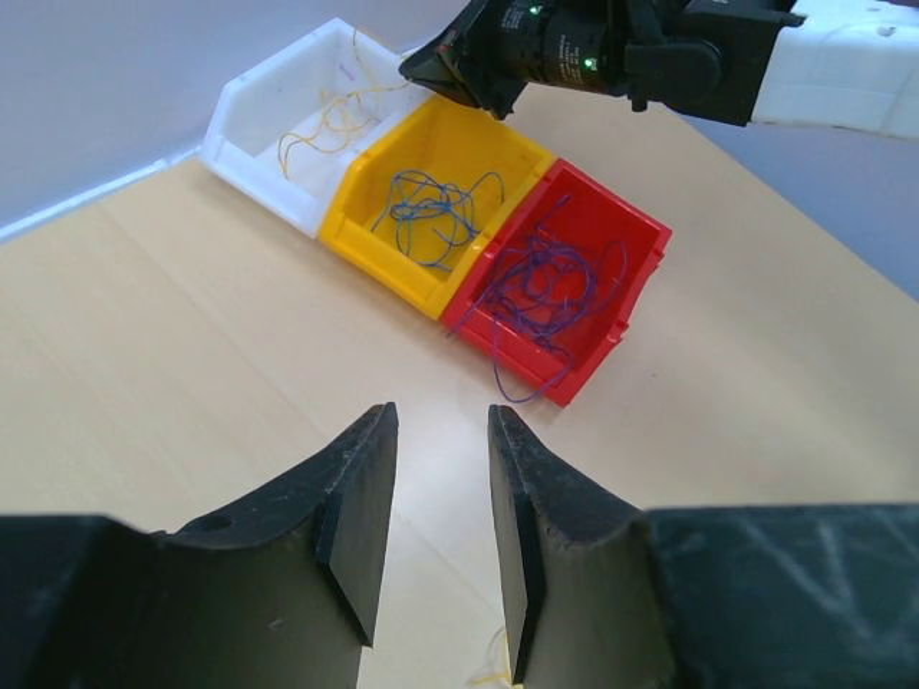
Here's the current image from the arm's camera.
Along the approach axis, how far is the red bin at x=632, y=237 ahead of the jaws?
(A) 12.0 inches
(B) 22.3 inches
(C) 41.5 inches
(A)
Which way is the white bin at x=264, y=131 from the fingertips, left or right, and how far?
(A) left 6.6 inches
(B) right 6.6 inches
(A)
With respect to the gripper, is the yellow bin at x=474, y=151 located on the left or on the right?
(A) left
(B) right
(B)
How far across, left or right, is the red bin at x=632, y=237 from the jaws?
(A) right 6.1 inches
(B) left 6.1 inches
(A)
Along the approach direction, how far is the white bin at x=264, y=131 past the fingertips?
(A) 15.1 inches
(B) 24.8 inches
(A)
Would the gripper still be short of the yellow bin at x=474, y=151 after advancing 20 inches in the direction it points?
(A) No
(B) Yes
(A)
